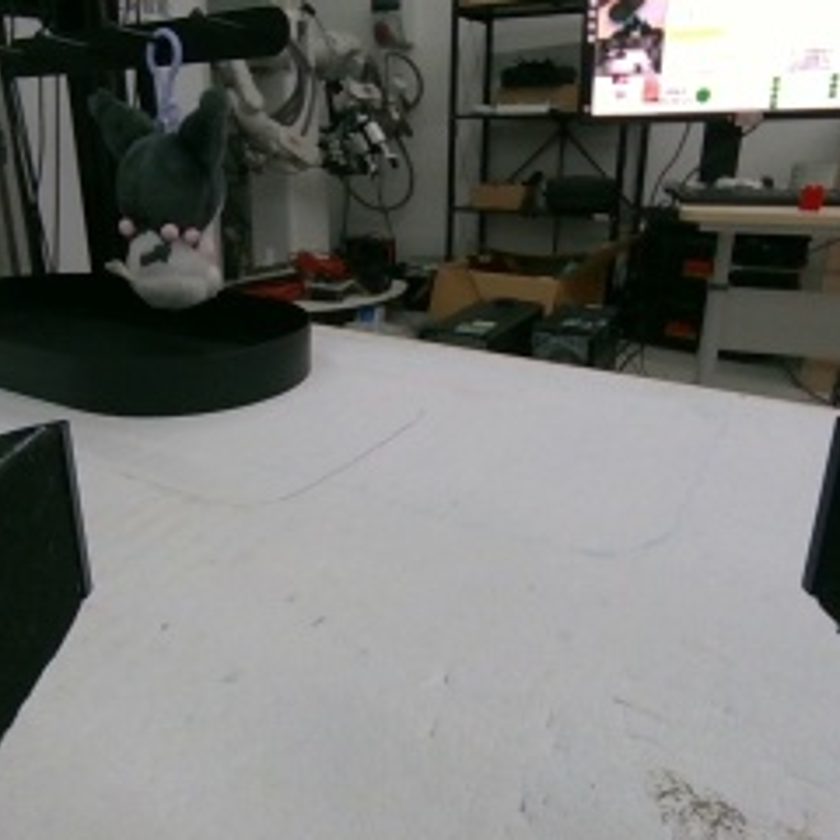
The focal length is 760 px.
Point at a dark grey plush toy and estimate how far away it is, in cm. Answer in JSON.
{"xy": [169, 162], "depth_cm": 44.6}
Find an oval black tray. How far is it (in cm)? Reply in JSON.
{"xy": [47, 358], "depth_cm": 39.8}
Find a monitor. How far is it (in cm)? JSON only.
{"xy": [687, 57], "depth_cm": 153.1}
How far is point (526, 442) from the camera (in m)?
0.349
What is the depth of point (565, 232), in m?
3.177
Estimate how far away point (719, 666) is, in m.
0.205
